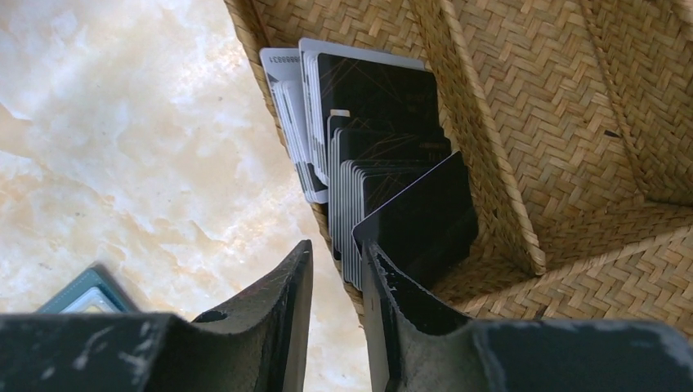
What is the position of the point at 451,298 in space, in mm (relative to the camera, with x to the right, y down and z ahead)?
(51, 49, 171)

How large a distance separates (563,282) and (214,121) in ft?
0.764

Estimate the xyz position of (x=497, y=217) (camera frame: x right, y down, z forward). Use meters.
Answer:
(0.080, 0.010, 0.188)

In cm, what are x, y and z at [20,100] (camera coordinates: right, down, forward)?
(-21.1, -6.3, 22.5)

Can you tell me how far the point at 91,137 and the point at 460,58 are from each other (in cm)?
22.6

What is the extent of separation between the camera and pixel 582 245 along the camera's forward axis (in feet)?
0.579

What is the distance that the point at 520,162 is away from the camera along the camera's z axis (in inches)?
8.06

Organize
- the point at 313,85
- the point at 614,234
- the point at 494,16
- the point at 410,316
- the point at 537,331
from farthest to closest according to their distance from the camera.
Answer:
the point at 494,16 → the point at 614,234 → the point at 313,85 → the point at 410,316 → the point at 537,331

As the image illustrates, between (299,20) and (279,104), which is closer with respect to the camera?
(279,104)

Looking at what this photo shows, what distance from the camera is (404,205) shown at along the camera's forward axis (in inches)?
6.64

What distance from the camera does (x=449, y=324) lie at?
2.65 inches

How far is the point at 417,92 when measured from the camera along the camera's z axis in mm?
193

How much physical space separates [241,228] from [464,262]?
13.8cm

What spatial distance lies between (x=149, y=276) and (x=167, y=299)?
0.020m

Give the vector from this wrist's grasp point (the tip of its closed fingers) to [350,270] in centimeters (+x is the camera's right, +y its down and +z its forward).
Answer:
(0.6, 1.3, 1.7)

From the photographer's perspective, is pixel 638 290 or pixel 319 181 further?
pixel 638 290

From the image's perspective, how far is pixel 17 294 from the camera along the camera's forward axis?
24.2 centimetres

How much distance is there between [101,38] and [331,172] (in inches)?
7.02

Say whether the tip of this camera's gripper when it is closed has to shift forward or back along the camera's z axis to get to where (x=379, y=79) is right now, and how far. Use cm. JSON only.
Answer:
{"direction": "forward", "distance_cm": 2.7}

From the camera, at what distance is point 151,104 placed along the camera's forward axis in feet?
0.719

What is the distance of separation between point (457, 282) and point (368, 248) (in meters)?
0.078

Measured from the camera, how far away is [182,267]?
0.230 metres

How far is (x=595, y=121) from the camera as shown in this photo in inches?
7.92

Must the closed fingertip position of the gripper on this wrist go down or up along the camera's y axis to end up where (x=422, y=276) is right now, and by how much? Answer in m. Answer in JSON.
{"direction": "down", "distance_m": 0.019}

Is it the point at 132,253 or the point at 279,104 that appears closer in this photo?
the point at 279,104

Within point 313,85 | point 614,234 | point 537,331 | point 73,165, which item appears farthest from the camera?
point 73,165

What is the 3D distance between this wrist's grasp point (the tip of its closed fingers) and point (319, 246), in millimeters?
74
